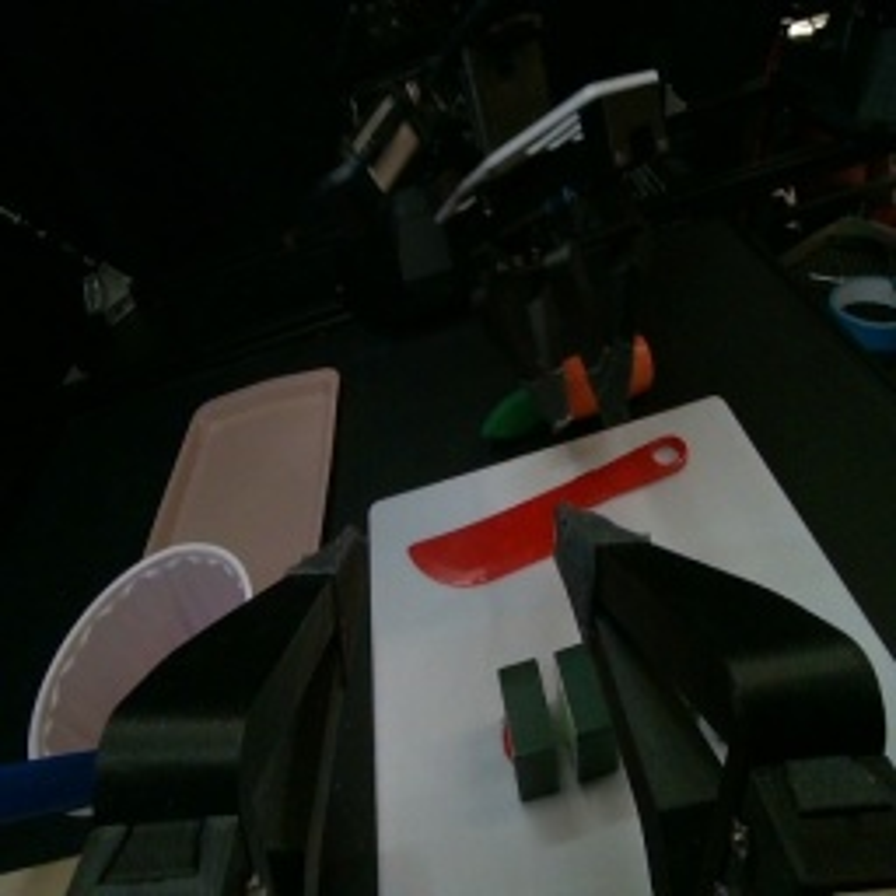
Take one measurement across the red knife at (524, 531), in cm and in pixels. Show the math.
Physical size ≈ 17.1 cm
Endpoints: (429, 573), (689, 461)
Size in pixels = sqrt((689 - 429)^2 + (573 - 461)^2) = 283 px
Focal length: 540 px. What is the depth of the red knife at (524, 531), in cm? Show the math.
Distance = focal length * physical size / size in pixels = 540 * 17.1 / 283 = 32.6 cm
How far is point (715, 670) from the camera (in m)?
0.077
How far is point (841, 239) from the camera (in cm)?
68.4
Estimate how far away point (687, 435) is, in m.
0.353
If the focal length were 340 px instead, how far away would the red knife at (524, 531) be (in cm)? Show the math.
Distance = focal length * physical size / size in pixels = 340 * 17.1 / 283 = 20.5 cm
